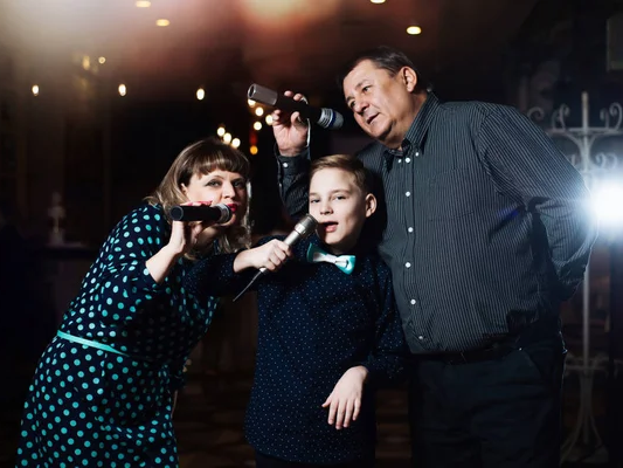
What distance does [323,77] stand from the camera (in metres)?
8.06

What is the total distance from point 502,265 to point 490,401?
33 centimetres

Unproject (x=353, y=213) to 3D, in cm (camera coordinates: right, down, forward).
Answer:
(10, -5, 184)

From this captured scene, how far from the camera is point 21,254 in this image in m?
5.29

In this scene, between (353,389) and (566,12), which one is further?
(566,12)

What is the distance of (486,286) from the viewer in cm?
178

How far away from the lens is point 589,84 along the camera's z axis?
525 cm

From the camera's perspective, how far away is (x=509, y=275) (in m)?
1.79

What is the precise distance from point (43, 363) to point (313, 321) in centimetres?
68

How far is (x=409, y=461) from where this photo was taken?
377cm

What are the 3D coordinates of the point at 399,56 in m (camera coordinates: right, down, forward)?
(0.23, -0.46, 1.95)

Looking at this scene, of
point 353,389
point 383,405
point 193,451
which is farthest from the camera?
point 383,405

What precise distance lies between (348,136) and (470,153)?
25.0 feet

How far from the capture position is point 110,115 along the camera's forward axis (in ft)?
25.8

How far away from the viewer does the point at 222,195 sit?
75.8 inches

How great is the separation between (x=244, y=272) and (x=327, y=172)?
32 cm

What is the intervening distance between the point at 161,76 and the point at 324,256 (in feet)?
21.2

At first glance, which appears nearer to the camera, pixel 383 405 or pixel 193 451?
pixel 193 451

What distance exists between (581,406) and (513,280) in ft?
7.85

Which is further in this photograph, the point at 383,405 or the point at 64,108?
the point at 64,108

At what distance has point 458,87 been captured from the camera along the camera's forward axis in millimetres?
8460

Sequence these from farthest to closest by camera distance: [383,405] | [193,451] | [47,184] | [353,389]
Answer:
[47,184] > [383,405] > [193,451] > [353,389]

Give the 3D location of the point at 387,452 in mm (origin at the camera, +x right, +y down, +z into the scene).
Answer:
(394, 1130, 3922)
